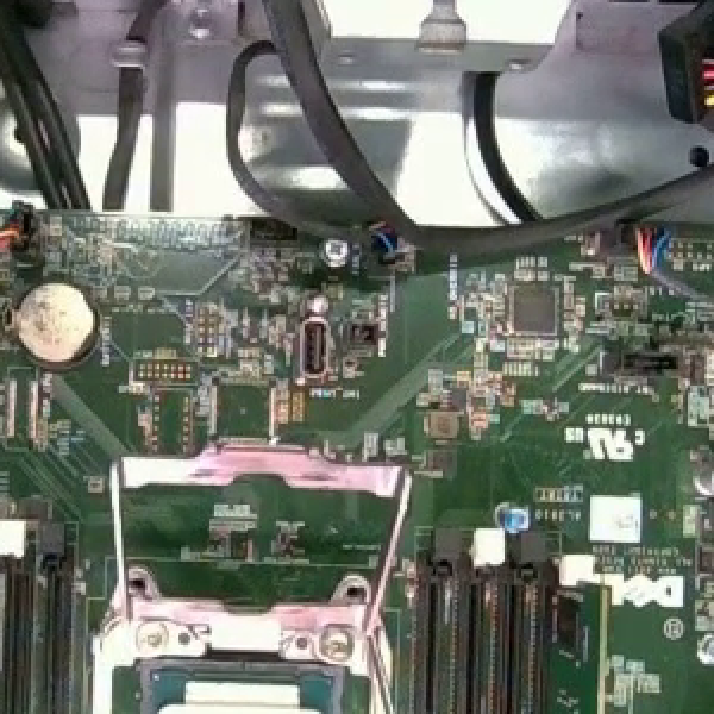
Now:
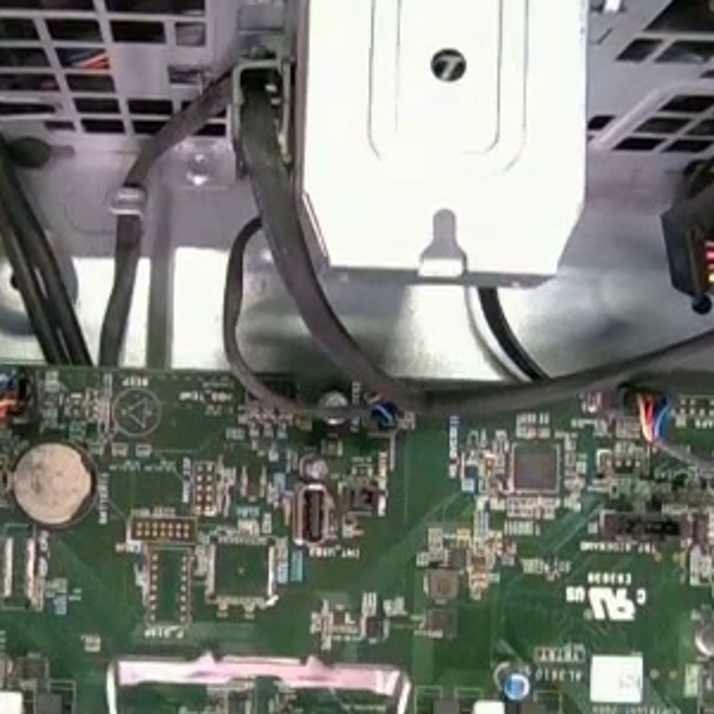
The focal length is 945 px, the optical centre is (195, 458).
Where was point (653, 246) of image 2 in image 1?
[650, 97]
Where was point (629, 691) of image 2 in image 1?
[628, 531]
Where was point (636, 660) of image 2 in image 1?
[635, 500]
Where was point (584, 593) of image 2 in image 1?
[583, 434]
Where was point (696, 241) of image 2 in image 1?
[693, 60]
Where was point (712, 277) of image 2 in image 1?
[709, 100]
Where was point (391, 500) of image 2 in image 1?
[391, 341]
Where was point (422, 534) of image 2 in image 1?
[422, 375]
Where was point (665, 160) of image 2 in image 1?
[662, 14]
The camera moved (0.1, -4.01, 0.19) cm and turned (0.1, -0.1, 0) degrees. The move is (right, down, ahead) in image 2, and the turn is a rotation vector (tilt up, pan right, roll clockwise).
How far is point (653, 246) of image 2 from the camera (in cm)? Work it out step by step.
Same point in image 1: (650, 97)
Lens distortion: small
Without the rotation = (650, 97) rotated by (-0.1, 0.1, 0) degrees = (652, 99)
Disparity in y = 99 − 246 = -147 px
Pixels from centre = 99 − 458 = -359 px
Depth = (focal length × move down − pixels from centre × move ahead) / disparity = (945 × (-4.01) − (-359) × 0.19) / (-147) = (-3789.45 − (-68.21)) / (-147) = -3721.24 / (-147) = 25.3 cm
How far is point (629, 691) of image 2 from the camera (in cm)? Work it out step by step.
Same point in image 1: (628, 531)
Lens distortion: small
Without the rotation = (628, 531) rotated by (-0.1, 0.1, 0) degrees = (630, 533)
Disparity in y = 533 − 691 = -158 px
Pixels from centre = 533 − 458 = 75 px
Depth = (focal length × move down − pixels from centre × move ahead) / disparity = (945 × (-4.01) − 75 × 0.19) / (-158) = (-3789.45 − 14.25) / (-158) = -3803.7 / (-158) = 24.1 cm
